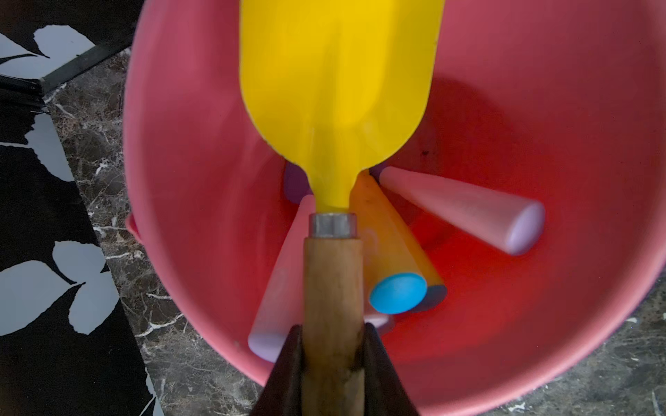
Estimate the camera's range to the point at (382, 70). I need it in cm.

Estimated at 9.0 centimetres.

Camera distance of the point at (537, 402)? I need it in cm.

The camera is 26.2 centimetres from the point at (537, 402).

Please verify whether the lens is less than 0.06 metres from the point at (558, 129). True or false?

false

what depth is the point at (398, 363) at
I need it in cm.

The depth is 11.1 centimetres.

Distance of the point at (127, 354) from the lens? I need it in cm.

38.4 centimetres or so.

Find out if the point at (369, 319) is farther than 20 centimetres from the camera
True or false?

false

